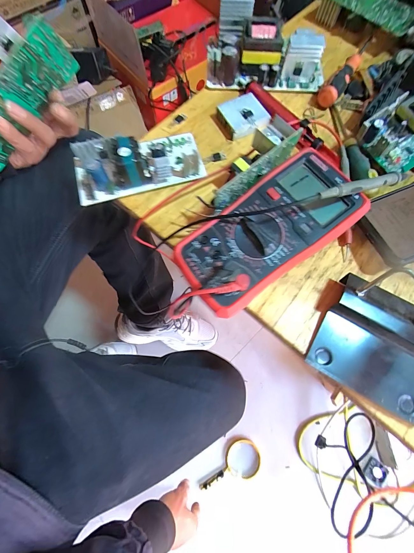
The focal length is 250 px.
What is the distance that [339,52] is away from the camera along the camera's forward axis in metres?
0.387

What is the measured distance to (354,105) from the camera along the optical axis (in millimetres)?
353

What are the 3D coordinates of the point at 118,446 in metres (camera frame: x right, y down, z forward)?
(-0.111, 0.213, 0.320)

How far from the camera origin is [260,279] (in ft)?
0.758

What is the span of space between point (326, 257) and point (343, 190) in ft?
0.262

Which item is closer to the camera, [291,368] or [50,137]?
[50,137]

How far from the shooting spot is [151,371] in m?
0.397

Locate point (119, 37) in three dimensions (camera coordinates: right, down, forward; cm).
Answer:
(-22.9, -62.7, 66.9)

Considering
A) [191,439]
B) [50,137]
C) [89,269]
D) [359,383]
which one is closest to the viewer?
[359,383]

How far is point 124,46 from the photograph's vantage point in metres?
0.683

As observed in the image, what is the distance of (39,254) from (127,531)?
400 mm

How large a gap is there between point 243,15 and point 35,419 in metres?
0.583

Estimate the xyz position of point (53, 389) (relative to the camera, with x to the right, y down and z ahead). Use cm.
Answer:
(-19.3, 14.2, 32.1)

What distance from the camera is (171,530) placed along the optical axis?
0.405 meters

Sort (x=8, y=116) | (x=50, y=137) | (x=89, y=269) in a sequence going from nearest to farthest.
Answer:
(x=8, y=116)
(x=50, y=137)
(x=89, y=269)

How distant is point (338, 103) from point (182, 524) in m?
0.694

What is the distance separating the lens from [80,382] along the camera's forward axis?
0.341 meters

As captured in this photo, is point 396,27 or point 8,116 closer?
point 8,116

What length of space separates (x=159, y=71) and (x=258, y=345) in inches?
32.67

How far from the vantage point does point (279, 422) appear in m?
0.693

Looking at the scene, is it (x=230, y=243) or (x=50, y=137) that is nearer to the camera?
(x=230, y=243)

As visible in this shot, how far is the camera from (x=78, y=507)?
0.991 feet

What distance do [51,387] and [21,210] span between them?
240mm
